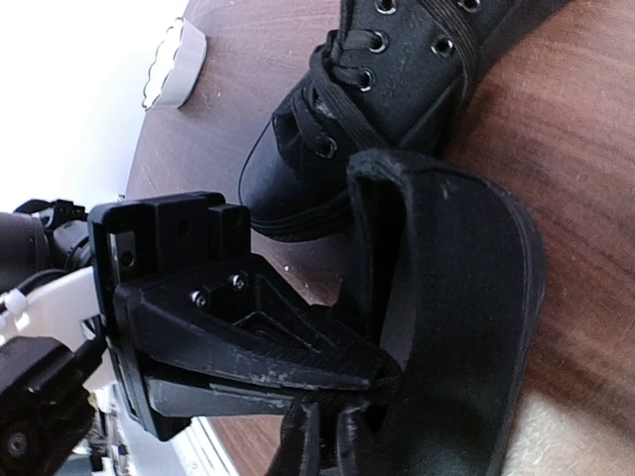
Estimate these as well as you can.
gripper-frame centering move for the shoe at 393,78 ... right 0.025 m, up 0.095 m
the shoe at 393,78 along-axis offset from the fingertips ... 0.067 m
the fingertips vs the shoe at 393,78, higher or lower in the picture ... lower
